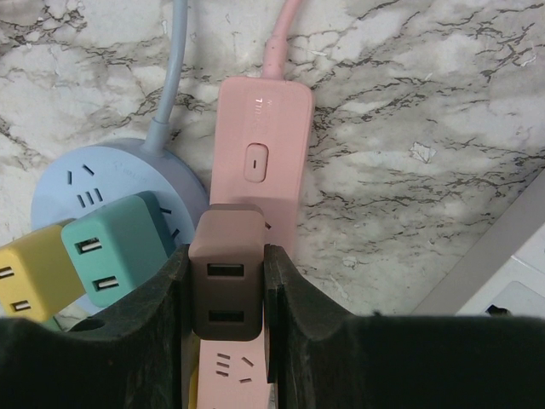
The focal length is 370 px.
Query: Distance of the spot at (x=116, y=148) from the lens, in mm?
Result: 186 mm
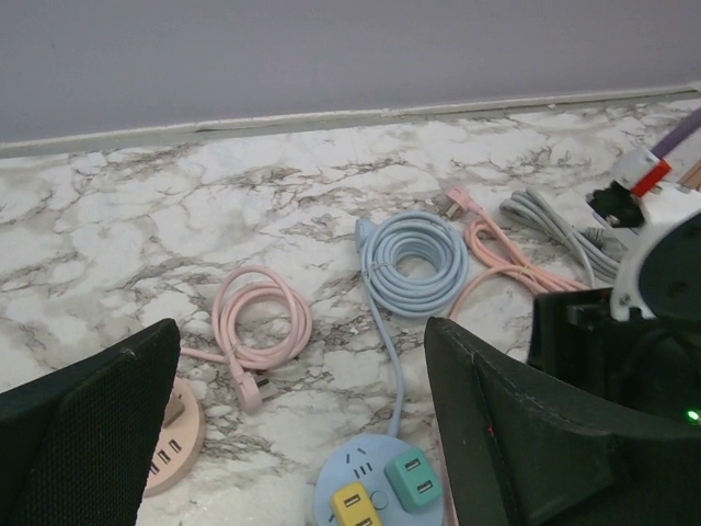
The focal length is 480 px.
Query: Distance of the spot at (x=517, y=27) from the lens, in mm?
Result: 646 mm
